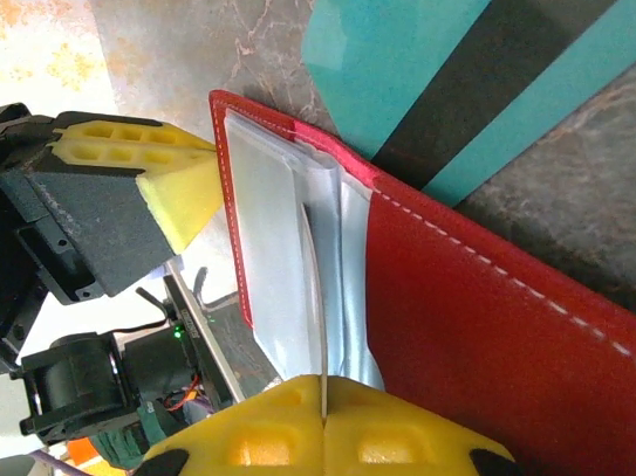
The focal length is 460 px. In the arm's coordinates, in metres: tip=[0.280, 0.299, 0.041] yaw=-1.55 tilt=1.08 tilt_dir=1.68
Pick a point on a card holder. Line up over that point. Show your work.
Card holder: pixel (511, 336)
Spot straight below the gripper: (399, 367)
Gap right in the picture ≈ 0.023 m
Gap up in the picture ≈ 0.028 m
Picture right, in the arm's axes = (cos(yaw), sin(yaw)) = (cos(-1.55), sin(-1.55)) = (0.021, -1.000)
Picture up, in the arm's axes = (-sin(yaw), cos(yaw)) = (1.000, 0.021)
Move = gap right × picture right + gap up × picture up = 0.023 × (0.021, -1.000) + 0.028 × (1.000, 0.021) = (0.028, -0.022) m
Target = tip + move = (0.280, 0.299) + (0.028, -0.022) = (0.308, 0.277) m
Length of the move = √(0.028² + (-0.022)²) = 0.036 m
Lined up already (within 0.02 m)? 0.036 ≥ 0.02, so no
